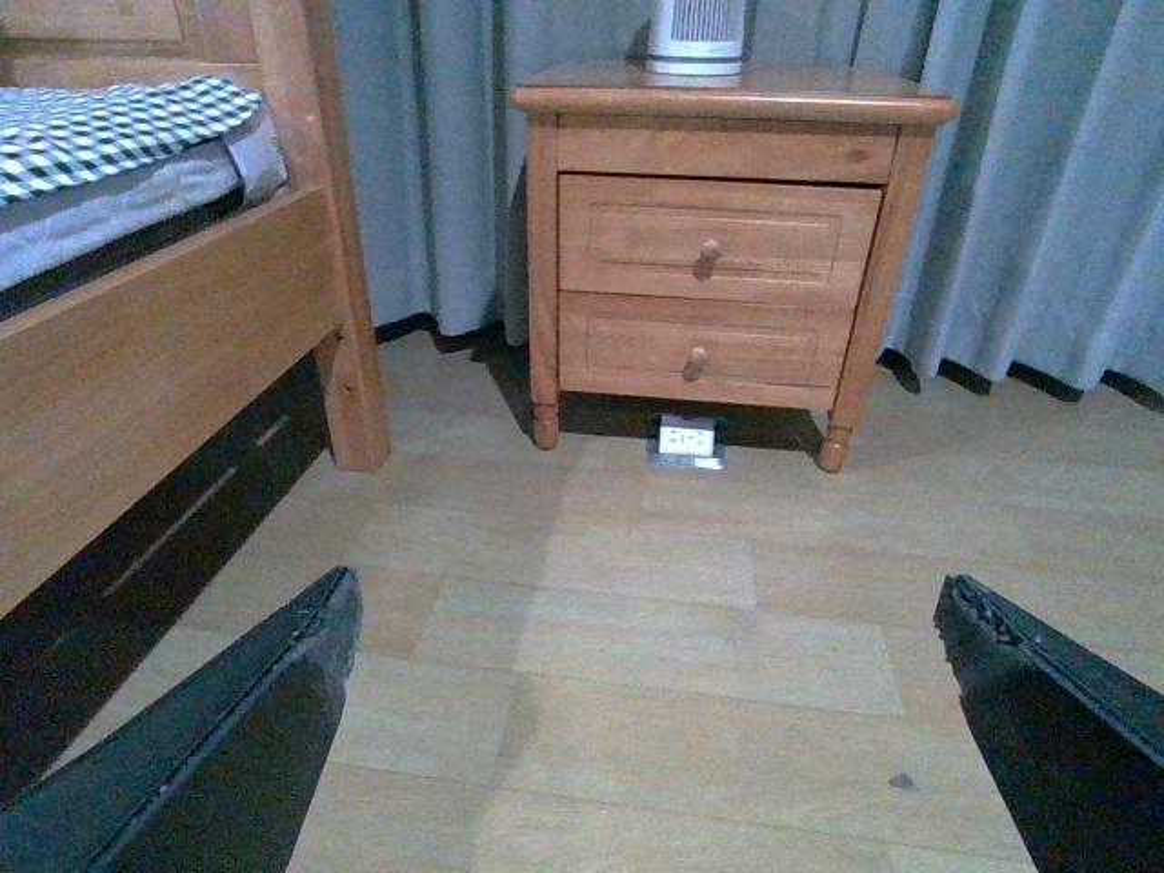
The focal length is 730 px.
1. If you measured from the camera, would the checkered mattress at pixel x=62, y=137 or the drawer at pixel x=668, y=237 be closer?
The checkered mattress is nearer the lens.
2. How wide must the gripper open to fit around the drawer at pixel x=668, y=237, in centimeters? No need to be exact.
About 14 centimeters across.
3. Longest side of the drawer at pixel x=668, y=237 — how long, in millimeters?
364 millimeters, roughly.
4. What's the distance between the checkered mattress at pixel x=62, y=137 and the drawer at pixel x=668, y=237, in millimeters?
Looks like 595 millimeters.
